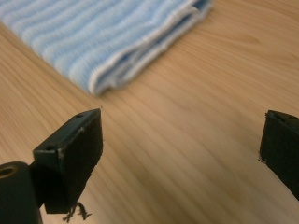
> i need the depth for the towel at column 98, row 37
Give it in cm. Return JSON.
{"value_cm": 17.4}
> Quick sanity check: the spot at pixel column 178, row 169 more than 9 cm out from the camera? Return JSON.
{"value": true}
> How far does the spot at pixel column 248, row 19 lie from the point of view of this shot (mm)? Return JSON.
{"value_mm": 192}
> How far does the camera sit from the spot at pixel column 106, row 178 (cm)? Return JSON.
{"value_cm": 12.7}
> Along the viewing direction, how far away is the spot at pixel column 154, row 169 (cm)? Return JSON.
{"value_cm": 12.6}
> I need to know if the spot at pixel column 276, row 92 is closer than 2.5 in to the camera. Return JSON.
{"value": false}
